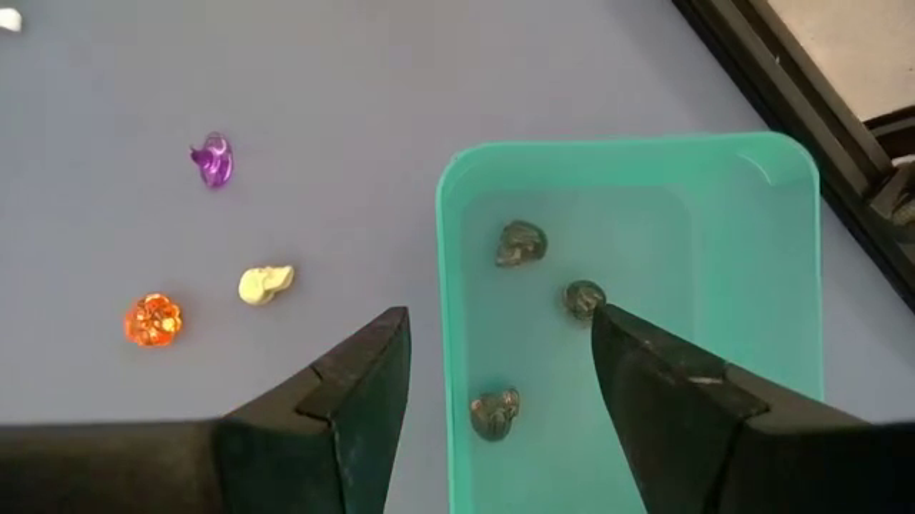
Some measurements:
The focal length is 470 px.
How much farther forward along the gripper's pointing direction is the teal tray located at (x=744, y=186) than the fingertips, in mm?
~90 mm.
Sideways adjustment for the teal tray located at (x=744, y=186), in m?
Right: 0.106 m.
